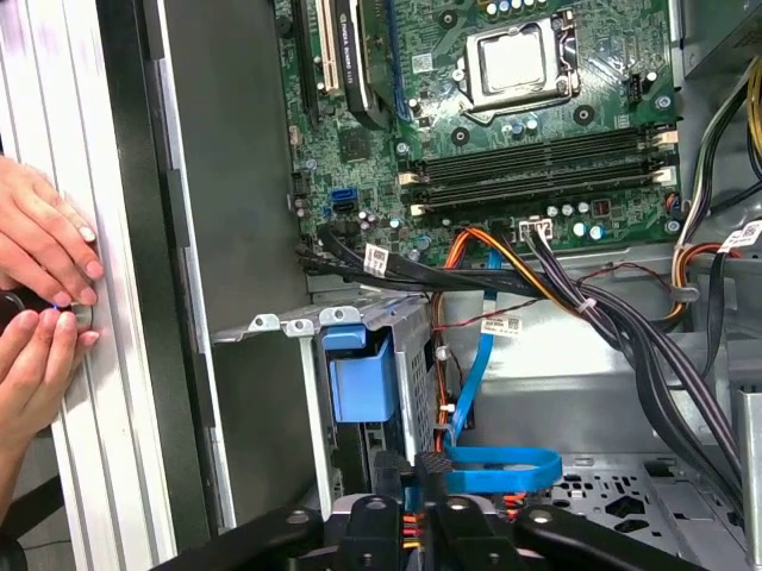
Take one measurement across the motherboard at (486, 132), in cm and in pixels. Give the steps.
Real size ≈ 24.2 cm
Edges: (288, 132), (675, 132)
Apparent size = 675 - 288 = 387 px
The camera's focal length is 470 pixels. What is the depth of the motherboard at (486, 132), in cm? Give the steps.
Depth = focal length × real size / apparent size = 470 × 24.2 / 387 = 29.4 cm
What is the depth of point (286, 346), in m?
0.32
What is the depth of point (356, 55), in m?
0.25
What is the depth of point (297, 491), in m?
0.30
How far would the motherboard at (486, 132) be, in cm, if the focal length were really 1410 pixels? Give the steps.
Depth = focal length × real size / apparent size = 1410 × 24.2 / 387 = 88.2 cm
